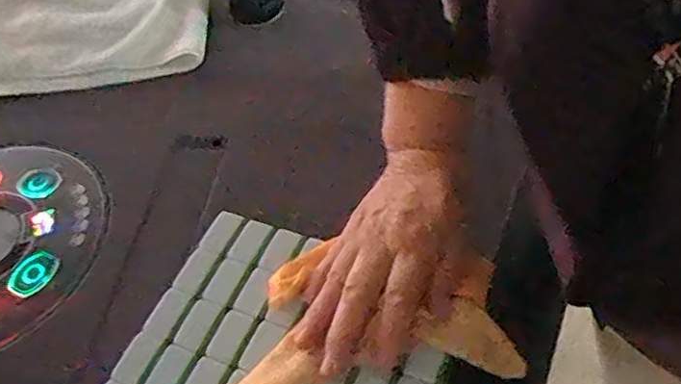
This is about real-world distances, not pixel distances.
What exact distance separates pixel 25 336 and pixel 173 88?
284 mm

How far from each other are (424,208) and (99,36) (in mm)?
451

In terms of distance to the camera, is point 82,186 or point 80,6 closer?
point 82,186

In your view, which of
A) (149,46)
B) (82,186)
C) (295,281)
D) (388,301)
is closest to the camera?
(388,301)

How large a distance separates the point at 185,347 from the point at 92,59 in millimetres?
381

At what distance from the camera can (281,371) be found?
37.8 cm

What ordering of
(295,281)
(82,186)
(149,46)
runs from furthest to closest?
(149,46) → (82,186) → (295,281)

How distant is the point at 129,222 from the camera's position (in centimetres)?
56.3

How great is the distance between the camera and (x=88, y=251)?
544 mm

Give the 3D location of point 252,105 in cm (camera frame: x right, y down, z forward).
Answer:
(-9.5, -9.4, 69.4)

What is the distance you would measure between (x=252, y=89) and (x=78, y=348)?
0.323m

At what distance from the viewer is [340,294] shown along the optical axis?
39.5cm

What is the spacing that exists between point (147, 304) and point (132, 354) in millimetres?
115

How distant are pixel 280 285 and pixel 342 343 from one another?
6.7 centimetres

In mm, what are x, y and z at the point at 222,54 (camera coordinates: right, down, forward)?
(-126, -147, 684)

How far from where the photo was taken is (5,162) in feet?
2.016

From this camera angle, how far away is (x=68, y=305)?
515mm

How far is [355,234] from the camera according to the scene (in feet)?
1.377

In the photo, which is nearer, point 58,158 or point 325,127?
point 58,158

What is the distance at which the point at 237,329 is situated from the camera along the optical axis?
42.1 cm

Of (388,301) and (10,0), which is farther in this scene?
(10,0)

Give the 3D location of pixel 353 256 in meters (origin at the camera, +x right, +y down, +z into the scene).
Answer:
(0.009, 0.042, 0.408)

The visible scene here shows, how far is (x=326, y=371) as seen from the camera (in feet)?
1.238
